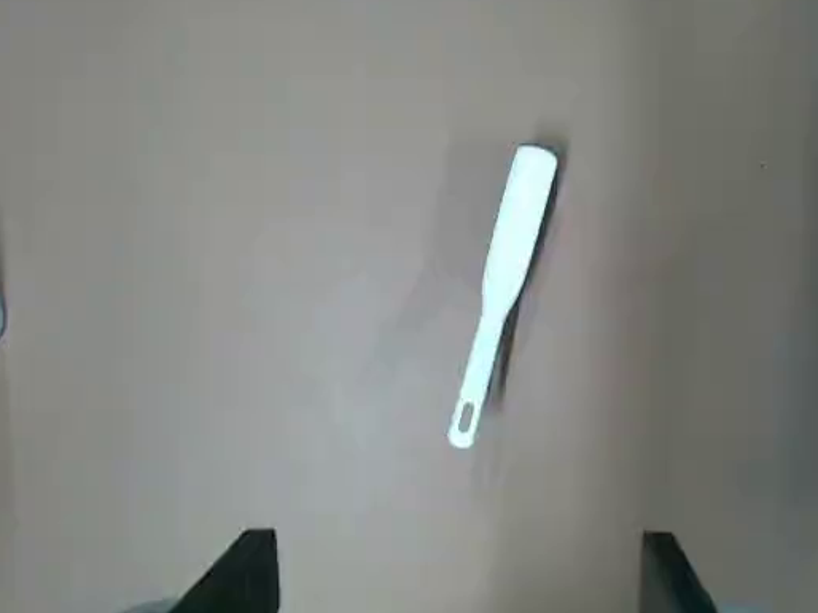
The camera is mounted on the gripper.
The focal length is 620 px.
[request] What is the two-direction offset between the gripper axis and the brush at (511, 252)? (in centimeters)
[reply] Right 1.5 centimeters and up 7.9 centimeters
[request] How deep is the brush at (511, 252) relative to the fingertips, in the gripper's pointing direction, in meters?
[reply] 0.424 meters
